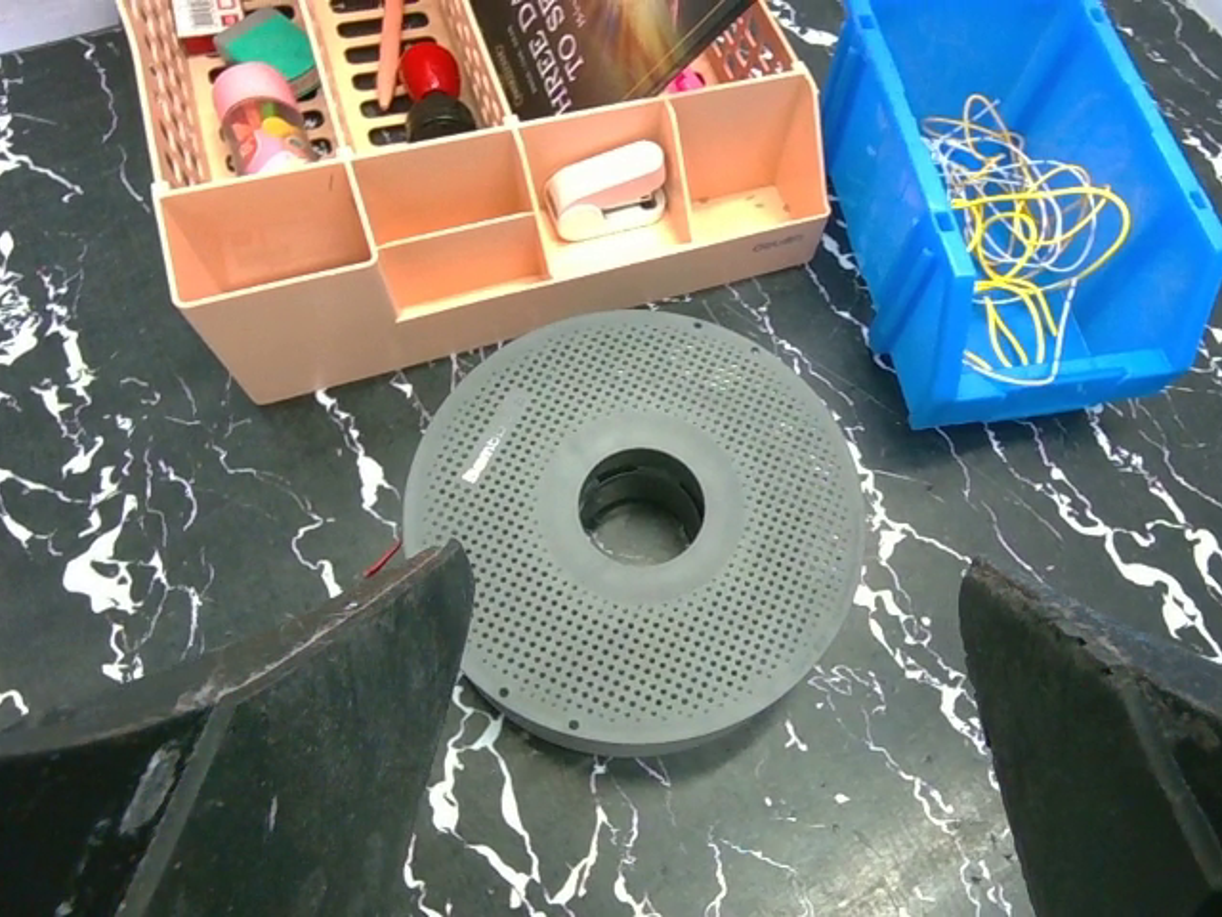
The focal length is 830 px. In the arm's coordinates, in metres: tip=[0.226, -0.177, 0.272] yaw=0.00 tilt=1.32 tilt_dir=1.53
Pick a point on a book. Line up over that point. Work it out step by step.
Book: pixel (583, 52)
Going straight down, the gripper lands at: (642, 719)
Offset right in the image ~ -0.048 m
Offset up in the image ~ 0.341 m
Image right, in the arm's axes = (cos(yaw), sin(yaw)) = (cos(0.00), sin(0.00)) = (1.000, 0.000)
Image up, in the arm's axes = (-sin(yaw), cos(yaw)) = (0.000, 1.000)
Move = offset right * image right + offset up * image up = -0.048 * (1.000, 0.000) + 0.341 * (0.000, 1.000) = (-0.048, 0.341) m
New position = tip + move = (0.226, -0.177) + (-0.048, 0.341) = (0.178, 0.164) m
Length of the move = sqrt((-0.048)**2 + 0.341**2) = 0.344 m
Lined up to begin with (within 0.02 m)? 0.344 >= 0.02, so no
